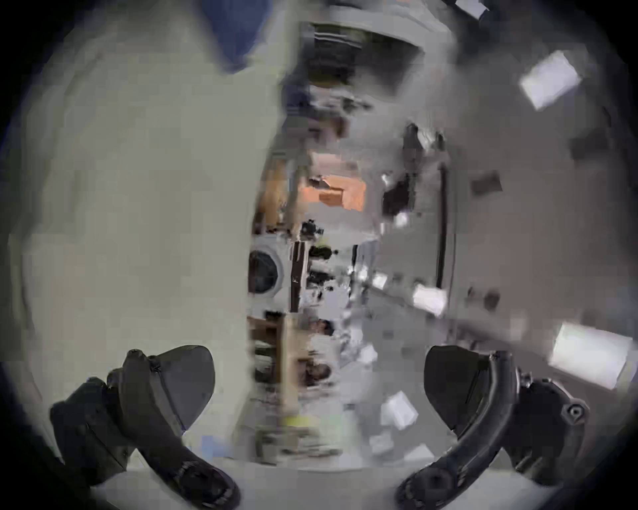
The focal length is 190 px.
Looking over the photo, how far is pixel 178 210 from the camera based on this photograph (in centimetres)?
38.1

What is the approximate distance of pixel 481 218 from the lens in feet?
12.44

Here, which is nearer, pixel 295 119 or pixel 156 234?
pixel 156 234

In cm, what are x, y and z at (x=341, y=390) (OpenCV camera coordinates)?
(80.4, 489.2, 564.5)

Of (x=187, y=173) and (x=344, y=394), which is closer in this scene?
(x=187, y=173)

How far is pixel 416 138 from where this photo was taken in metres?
4.43

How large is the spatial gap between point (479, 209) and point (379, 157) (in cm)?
357.9

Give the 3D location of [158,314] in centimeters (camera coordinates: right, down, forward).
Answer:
(-38.0, 14.0, 32.7)

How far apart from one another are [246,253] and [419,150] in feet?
18.47

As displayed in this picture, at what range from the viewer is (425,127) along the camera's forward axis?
176.74 inches

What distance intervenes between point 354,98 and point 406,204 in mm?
3234

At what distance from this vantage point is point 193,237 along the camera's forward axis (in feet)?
1.55

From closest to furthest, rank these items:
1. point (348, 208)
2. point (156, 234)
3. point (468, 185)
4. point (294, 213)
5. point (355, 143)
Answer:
point (156, 234) < point (294, 213) < point (468, 185) < point (355, 143) < point (348, 208)

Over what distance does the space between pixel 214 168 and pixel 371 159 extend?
6.24 meters

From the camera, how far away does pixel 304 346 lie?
1.76m

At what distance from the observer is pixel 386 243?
8.51 metres

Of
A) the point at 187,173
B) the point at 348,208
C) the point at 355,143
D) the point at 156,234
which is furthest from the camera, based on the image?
the point at 348,208

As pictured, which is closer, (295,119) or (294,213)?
(294,213)

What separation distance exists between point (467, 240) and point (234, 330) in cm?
585.6

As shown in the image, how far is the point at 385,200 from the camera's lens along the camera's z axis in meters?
6.15

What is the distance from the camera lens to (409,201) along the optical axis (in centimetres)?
488.3

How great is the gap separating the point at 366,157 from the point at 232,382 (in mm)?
6520

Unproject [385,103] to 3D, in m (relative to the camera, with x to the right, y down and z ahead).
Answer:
(1.730, -3.930, 3.653)
